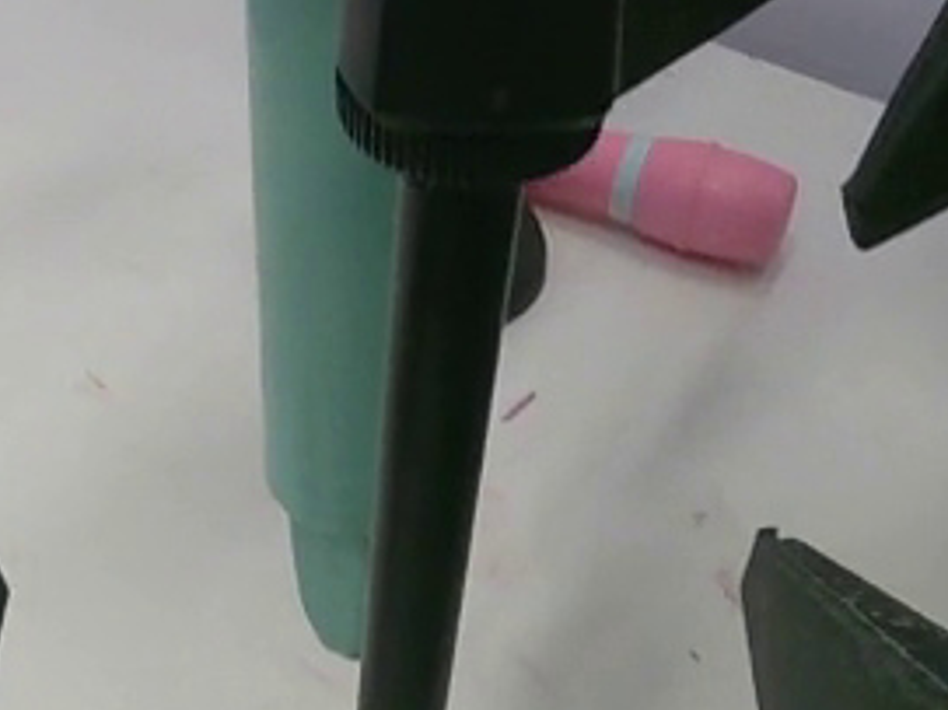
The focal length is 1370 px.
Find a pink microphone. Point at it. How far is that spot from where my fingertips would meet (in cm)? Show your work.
Where the fingertips would meet: at (366, 578), depth ≈ 14.9 cm
Pink microphone: at (690, 197), depth ≈ 55.3 cm
Forward = object depth - fingertip depth = 55.3 - 14.9 = 40.4 cm
Right of the fingertips ≈ 11.3 cm
Down from the fingertips ≈ -10.2 cm
Total distance = √(forward² + right² + down²) = √(40.4² + 11.3² + (-10.2)²) = 43.2 cm
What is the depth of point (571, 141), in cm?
10.2
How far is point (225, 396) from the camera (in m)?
0.490
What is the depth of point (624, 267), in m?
0.567
